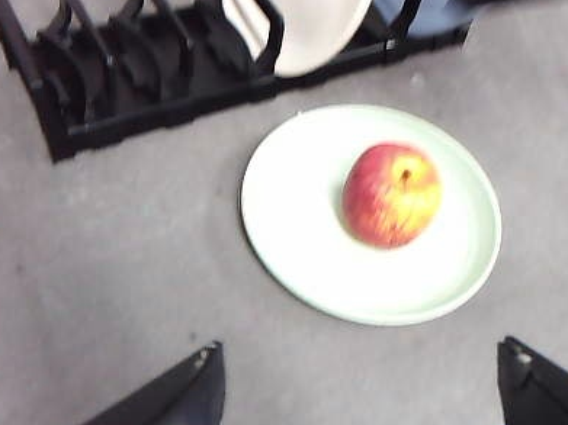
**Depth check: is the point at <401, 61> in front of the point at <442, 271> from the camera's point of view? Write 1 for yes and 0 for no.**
0

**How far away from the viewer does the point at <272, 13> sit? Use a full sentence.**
From the lens, the point at <272, 13> is about 53.1 cm away.

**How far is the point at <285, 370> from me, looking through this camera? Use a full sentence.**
From the lens, the point at <285, 370> is about 44.0 cm away.

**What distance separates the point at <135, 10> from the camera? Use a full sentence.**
From the lens, the point at <135, 10> is about 57.8 cm away.

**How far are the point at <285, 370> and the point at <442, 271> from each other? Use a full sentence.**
In the real scene, the point at <285, 370> and the point at <442, 271> are separated by 14.1 cm, point to point.

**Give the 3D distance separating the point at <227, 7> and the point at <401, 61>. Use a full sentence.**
The 3D distance between the point at <227, 7> and the point at <401, 61> comes to 16.8 cm.

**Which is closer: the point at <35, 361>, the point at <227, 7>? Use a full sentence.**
When the point at <35, 361> and the point at <227, 7> are compared by distance to the camera, the closer is the point at <35, 361>.

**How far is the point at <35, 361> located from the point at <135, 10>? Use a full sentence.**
The distance of the point at <35, 361> from the point at <135, 10> is about 30.2 cm.

